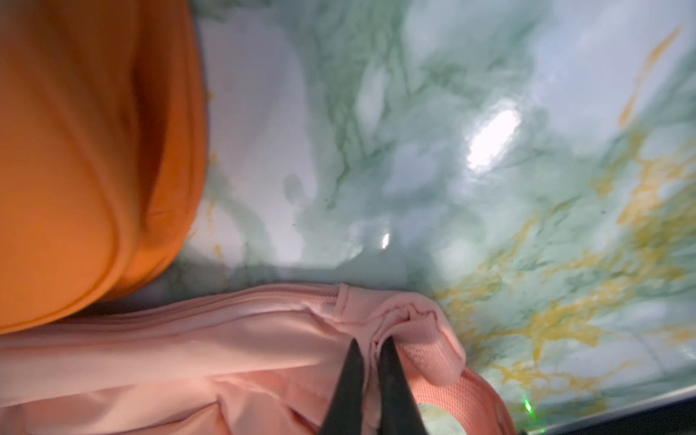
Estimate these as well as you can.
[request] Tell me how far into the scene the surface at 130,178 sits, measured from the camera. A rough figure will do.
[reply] 7cm.
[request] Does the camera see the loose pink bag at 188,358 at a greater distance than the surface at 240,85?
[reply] Yes.
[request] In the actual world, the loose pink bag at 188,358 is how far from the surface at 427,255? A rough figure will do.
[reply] 11cm.
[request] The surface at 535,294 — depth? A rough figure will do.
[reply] 10cm.
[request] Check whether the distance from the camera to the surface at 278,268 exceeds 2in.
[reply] Yes.
